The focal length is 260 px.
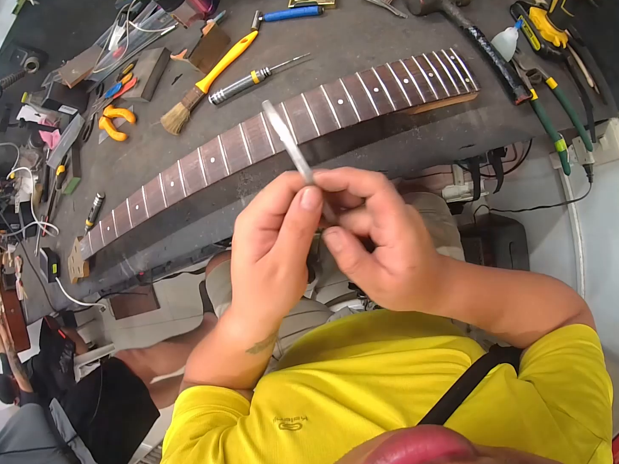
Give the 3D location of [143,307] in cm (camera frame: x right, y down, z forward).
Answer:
(-85.6, 38.1, 111.3)

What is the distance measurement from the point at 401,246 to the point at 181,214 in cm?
29.0

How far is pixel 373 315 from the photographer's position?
1.262 feet

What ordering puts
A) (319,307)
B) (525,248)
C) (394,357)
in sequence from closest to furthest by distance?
(394,357)
(319,307)
(525,248)

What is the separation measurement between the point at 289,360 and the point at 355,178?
11.05 inches

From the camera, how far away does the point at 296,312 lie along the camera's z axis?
54.2 cm

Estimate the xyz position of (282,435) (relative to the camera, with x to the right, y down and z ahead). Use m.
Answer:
(-0.024, 0.179, 0.179)

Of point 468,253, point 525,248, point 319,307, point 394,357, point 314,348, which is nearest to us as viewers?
point 394,357

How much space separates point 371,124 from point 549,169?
578 mm

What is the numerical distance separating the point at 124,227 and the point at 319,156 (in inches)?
11.40

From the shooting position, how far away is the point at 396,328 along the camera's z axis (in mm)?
348

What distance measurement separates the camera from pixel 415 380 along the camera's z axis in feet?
0.725

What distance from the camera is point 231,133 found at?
0.273 meters

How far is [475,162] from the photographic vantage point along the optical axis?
0.531 m

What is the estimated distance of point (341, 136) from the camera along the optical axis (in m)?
0.280

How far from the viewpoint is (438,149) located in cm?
25.8

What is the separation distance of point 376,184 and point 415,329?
0.262m

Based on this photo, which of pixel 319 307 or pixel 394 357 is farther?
pixel 319 307

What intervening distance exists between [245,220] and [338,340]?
0.244 m

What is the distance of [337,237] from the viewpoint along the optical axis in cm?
19.6

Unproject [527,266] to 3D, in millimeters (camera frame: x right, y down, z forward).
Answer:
(709, 109, 632)

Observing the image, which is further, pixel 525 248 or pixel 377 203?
pixel 525 248
